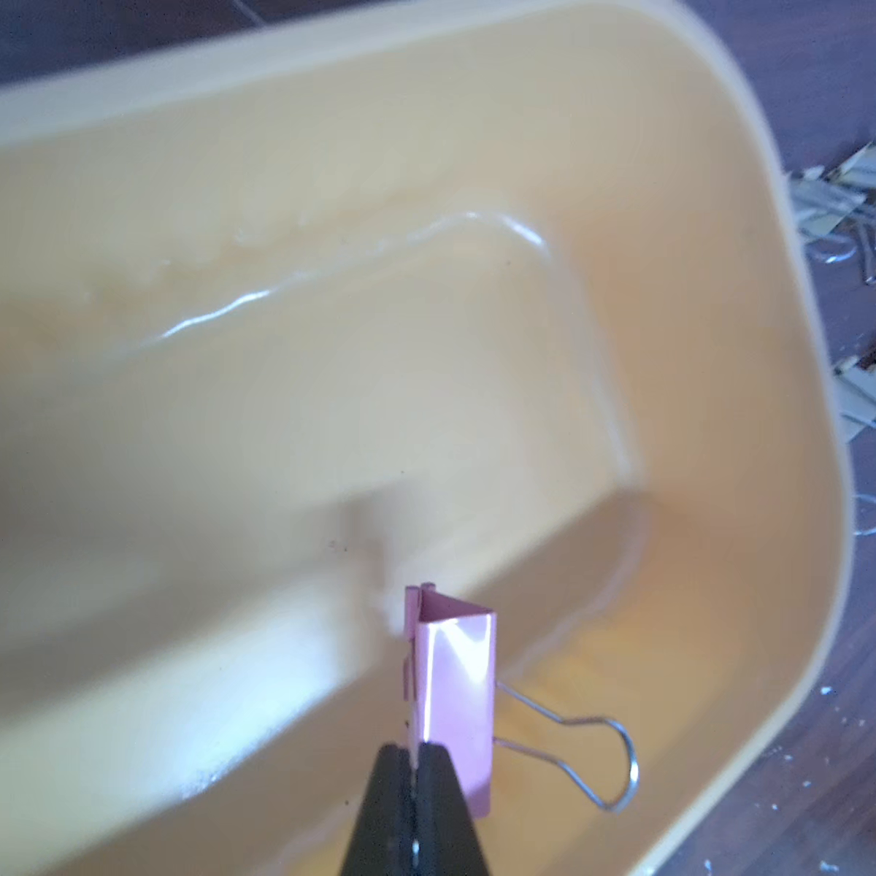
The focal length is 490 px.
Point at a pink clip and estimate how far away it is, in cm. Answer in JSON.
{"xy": [447, 670], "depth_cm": 11.5}
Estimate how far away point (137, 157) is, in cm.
7.3
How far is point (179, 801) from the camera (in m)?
0.129
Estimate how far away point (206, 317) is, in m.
0.125
